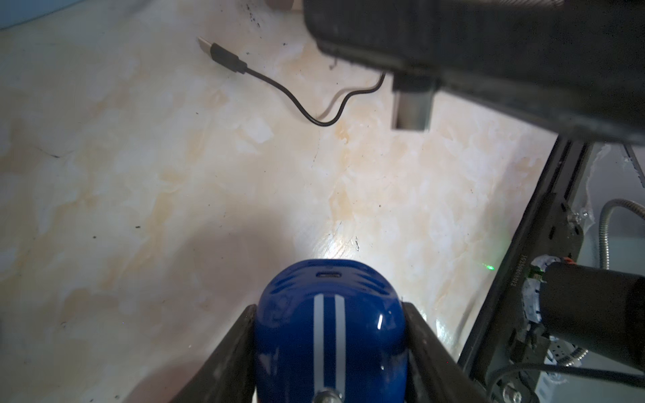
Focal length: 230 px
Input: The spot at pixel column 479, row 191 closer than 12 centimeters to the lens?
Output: no
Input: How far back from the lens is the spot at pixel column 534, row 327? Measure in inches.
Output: About 7.9 inches from the camera.
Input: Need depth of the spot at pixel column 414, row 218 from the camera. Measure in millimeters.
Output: Estimated at 178 millimeters.
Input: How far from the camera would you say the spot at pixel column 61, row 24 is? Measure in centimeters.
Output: About 10.3 centimeters.
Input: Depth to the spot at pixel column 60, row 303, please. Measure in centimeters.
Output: It's 9.7 centimeters away.
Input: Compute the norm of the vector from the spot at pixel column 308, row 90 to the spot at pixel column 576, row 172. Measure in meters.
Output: Approximately 0.356 meters.
